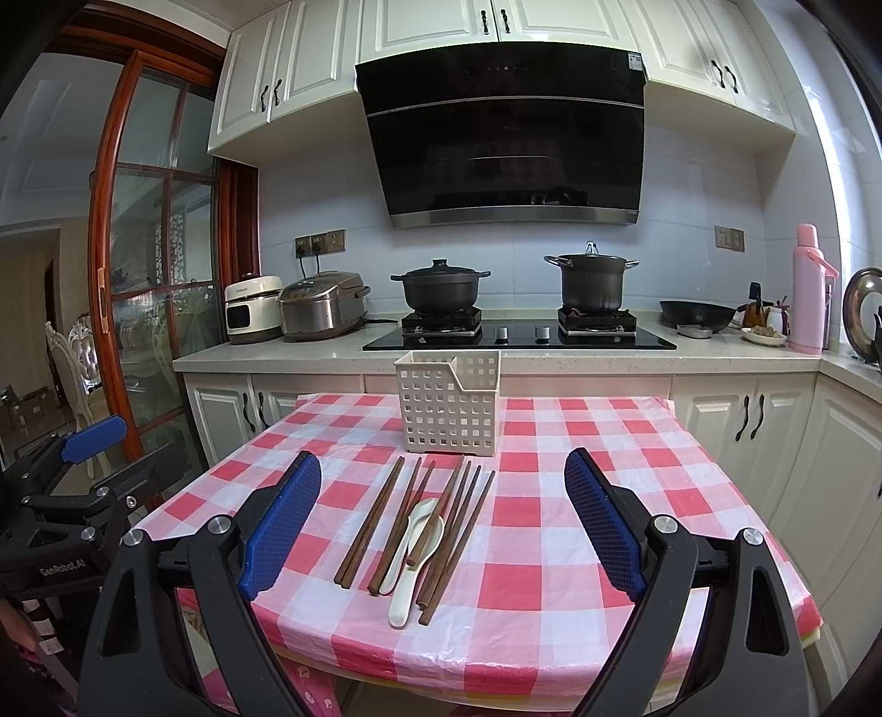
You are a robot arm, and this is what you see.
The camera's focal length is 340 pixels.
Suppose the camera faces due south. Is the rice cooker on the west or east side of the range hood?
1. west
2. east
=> 2.
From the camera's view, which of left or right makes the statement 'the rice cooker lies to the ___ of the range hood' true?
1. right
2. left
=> 2.
